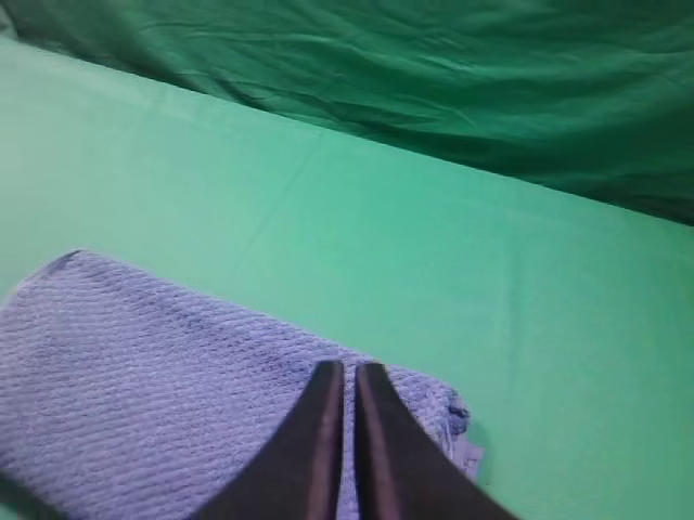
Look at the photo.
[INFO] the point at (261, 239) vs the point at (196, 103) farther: the point at (196, 103)
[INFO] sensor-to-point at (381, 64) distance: 570 millimetres
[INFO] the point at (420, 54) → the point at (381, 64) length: 38 millimetres
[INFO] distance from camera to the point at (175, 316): 487 millimetres
